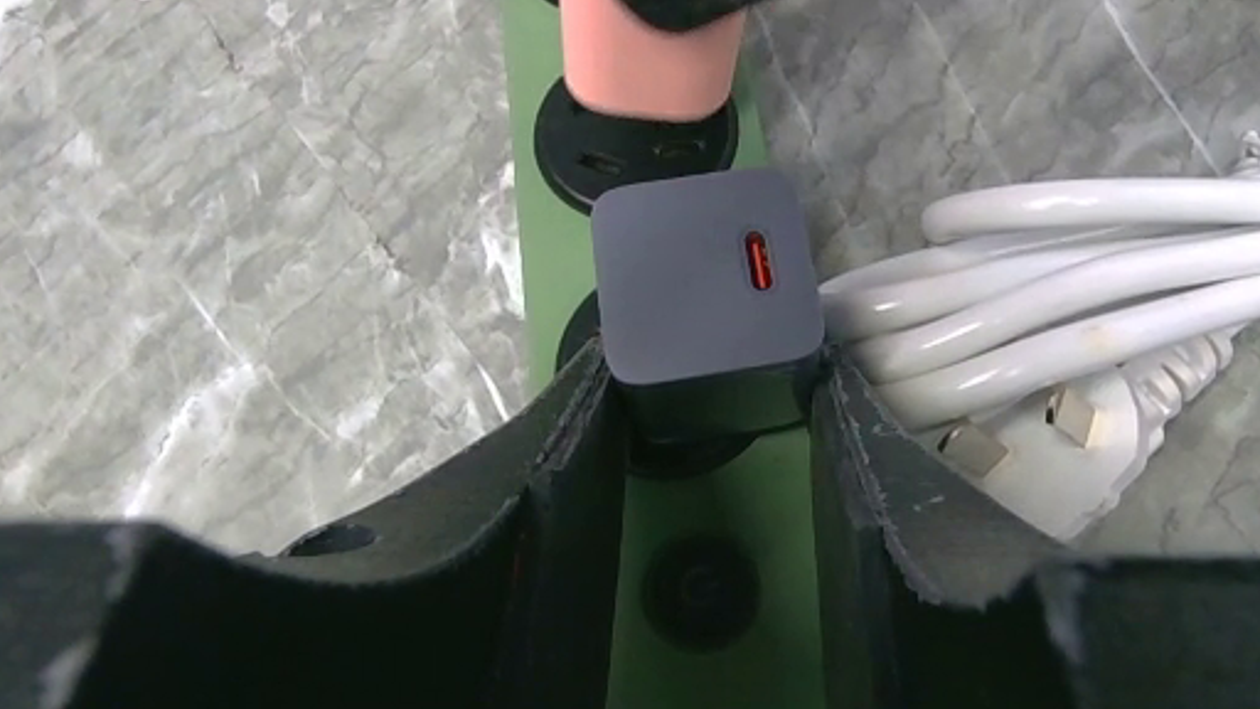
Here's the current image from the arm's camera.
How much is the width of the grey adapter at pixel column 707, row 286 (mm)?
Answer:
About 28 millimeters, judging by the image.
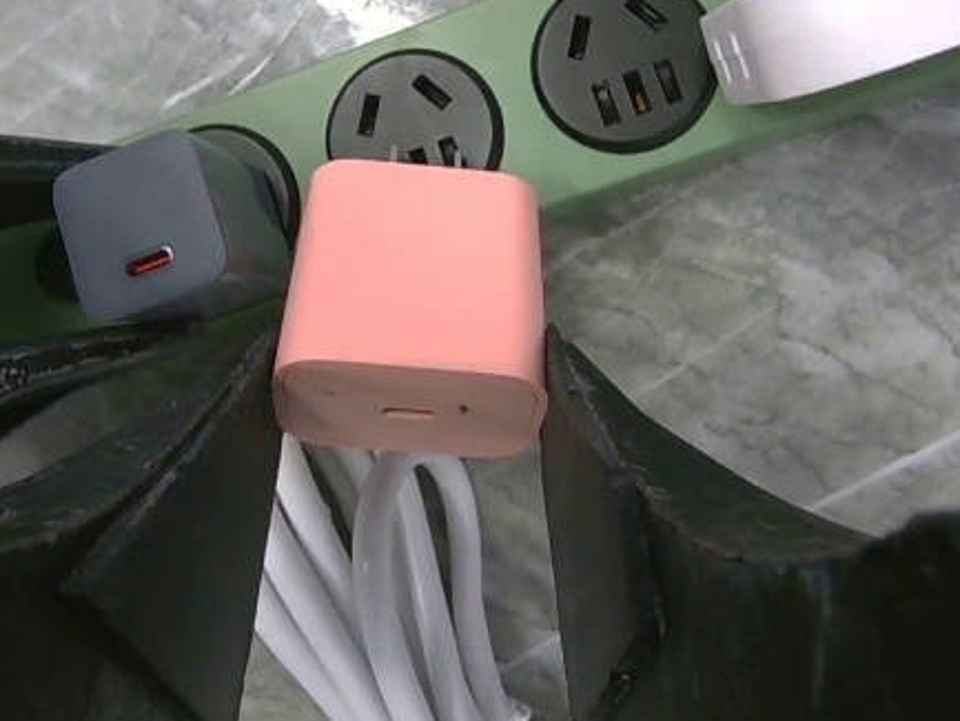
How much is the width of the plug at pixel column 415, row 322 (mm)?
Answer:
About 40 millimeters, judging by the image.
